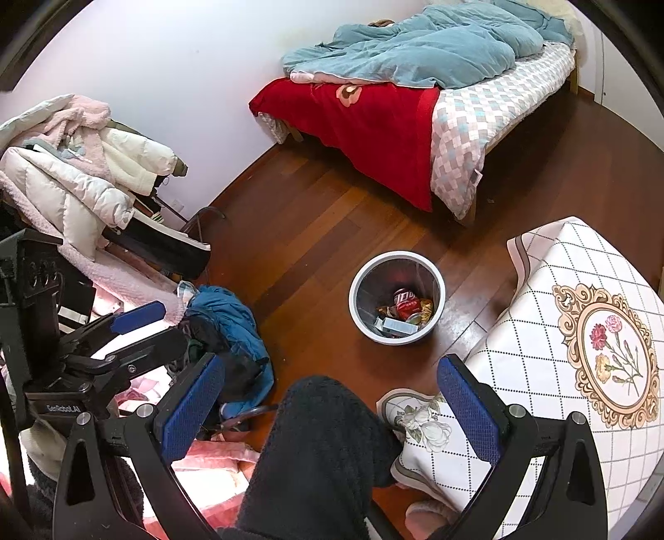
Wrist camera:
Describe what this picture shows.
A wide-angle view of a bedroom with a dark wooden floor, showing an unmade bed, a trash bin with some rubbish in it, a pile of clothes on the left, a table with a checked, flower-patterned cloth on the right, and black gripper jaws with blue pads in front.

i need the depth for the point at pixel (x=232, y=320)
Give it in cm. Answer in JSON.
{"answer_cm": 94}

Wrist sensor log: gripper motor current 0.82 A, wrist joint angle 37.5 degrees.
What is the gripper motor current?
0.82 A

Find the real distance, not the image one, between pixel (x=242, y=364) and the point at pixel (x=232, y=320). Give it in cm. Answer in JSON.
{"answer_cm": 22}

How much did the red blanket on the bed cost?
Can't tell from the photo.

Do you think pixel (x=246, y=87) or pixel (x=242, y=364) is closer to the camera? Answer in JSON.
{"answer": "pixel (x=242, y=364)"}

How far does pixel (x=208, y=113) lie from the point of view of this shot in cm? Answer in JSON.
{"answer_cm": 125}

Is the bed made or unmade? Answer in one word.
Unmade

